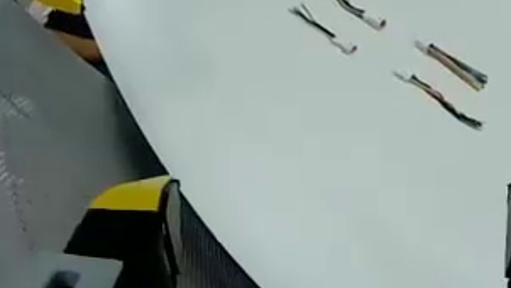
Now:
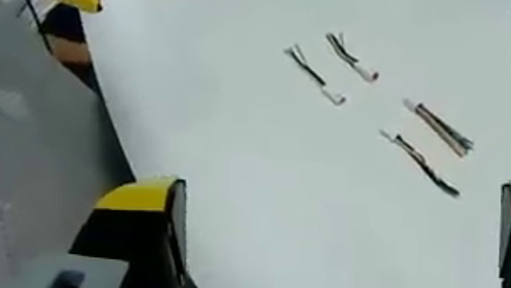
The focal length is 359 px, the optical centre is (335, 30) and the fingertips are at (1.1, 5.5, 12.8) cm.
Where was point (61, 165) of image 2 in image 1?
[78, 145]
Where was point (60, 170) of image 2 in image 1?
[77, 149]
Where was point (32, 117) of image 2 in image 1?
[46, 100]
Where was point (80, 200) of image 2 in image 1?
[95, 178]
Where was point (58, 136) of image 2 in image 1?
[72, 118]
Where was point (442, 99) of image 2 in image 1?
[451, 38]
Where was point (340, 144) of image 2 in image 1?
[356, 89]
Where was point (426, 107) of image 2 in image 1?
[438, 47]
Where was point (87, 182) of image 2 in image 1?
[103, 158]
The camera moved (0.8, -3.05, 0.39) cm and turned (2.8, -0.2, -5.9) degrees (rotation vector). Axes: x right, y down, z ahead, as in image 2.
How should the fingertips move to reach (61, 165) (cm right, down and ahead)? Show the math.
In image 1: (78, 145)
Lens distortion: too large to triangulate
Estimated depth ≈ 20.5 cm
Right of the camera ≈ -21.5 cm
Down from the camera ≈ 10.6 cm
From the fingertips = (right, down, depth) - fingertips = (-21.5, 10.6, 20.5) - (1.1, 5.5, 12.8) = (-22.6, 5.1, 7.7) cm
Between the fingers? no
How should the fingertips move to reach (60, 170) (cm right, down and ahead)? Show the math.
In image 1: (77, 149)
Lens distortion: too large to triangulate
Estimated depth ≈ 19.9 cm
Right of the camera ≈ -21.2 cm
Down from the camera ≈ 10.8 cm
From the fingertips = (right, down, depth) - fingertips = (-21.2, 10.8, 19.9) - (1.1, 5.5, 12.8) = (-22.3, 5.3, 7.1) cm
Between the fingers? no
